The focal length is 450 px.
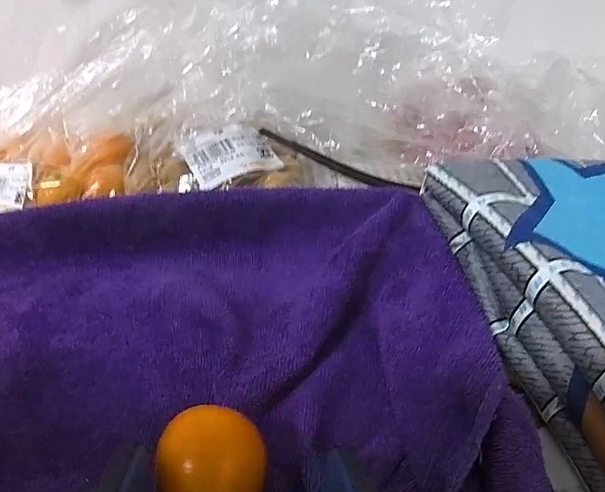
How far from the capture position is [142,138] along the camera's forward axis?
279mm

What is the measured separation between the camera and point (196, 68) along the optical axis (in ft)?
0.97

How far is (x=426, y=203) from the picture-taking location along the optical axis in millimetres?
206

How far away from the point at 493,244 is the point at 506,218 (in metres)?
0.01

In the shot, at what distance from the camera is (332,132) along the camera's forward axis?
0.873 ft

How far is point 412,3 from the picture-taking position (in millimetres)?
288

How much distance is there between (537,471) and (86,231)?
0.22m

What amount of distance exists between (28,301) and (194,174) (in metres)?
0.11

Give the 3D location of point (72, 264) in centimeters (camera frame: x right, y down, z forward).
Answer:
(-12.0, 0.6, 21.5)

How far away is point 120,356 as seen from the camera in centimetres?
16.7

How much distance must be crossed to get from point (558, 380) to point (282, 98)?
22.4cm

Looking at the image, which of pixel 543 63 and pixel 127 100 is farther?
pixel 543 63

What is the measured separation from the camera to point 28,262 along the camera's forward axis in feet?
0.70

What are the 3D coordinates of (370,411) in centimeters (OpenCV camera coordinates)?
(2.5, 5.6, 14.8)

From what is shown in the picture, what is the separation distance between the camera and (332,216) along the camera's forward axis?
209mm

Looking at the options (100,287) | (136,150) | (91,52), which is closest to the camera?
(100,287)

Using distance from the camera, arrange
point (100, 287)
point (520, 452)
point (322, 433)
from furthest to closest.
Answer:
point (100, 287), point (322, 433), point (520, 452)

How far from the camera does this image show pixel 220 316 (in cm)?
18.1

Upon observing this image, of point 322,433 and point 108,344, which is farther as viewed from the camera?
point 108,344

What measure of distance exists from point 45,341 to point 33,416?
42 mm

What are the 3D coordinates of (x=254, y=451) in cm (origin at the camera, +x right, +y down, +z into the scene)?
(-1.3, 5.7, 11.6)

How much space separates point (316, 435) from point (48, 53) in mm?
348

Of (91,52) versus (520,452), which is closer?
(520,452)
